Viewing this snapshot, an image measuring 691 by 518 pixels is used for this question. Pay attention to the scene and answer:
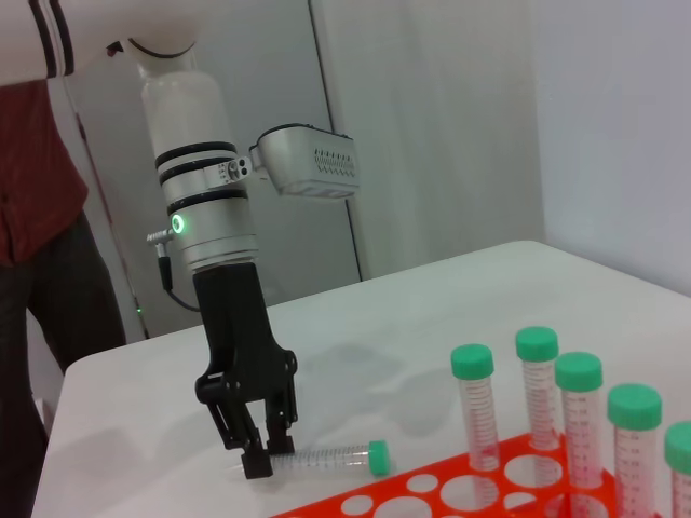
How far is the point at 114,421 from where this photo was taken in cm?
60.2

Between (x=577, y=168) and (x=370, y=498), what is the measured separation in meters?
0.588

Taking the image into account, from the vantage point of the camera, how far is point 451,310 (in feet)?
2.402

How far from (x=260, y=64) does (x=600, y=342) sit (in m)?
2.074

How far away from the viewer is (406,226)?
6.863 ft

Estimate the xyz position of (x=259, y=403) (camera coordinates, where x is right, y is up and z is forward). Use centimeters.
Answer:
(-8.5, -12.8, 59.4)

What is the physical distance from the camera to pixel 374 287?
2.737ft

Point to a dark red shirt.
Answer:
(38, 194)

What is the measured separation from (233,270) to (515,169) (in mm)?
1041

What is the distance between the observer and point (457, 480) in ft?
1.190

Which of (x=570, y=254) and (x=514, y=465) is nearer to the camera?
(x=514, y=465)

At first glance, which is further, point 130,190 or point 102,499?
point 130,190

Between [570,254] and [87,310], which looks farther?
[87,310]

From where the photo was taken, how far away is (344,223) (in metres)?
2.707

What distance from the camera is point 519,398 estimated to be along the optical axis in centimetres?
54.3

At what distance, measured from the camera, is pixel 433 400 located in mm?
558

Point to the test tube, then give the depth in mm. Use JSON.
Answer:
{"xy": [325, 459], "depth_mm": 486}

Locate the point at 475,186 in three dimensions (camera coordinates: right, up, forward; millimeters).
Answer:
(295, 182, 1575)

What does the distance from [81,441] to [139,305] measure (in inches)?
81.63
